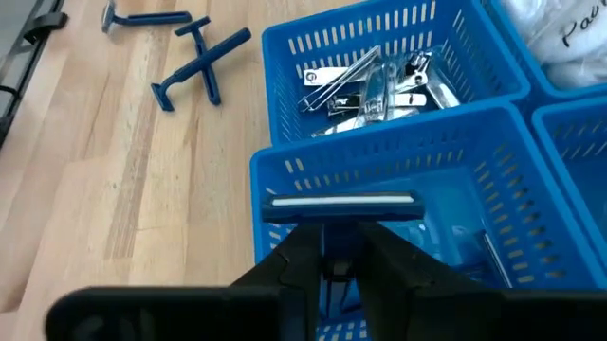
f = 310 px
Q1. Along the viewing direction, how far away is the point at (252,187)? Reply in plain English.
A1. The camera sees the point at (252,187) at a depth of 17.8 centimeters.

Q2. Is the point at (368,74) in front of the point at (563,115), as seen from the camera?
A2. No.

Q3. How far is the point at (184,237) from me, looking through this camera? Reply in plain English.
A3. Measured from the camera, the point at (184,237) is 23.7 centimeters away.

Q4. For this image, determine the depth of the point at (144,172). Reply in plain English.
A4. The image puts the point at (144,172) at a depth of 27.1 centimeters.

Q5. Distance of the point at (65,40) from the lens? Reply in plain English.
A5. The distance between the lens and the point at (65,40) is 38.8 centimeters.

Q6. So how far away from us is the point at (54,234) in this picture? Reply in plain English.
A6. Measured from the camera, the point at (54,234) is 26.1 centimeters away.

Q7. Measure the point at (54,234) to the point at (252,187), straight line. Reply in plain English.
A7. Measured point to point, the point at (54,234) and the point at (252,187) are 20.8 centimeters apart.

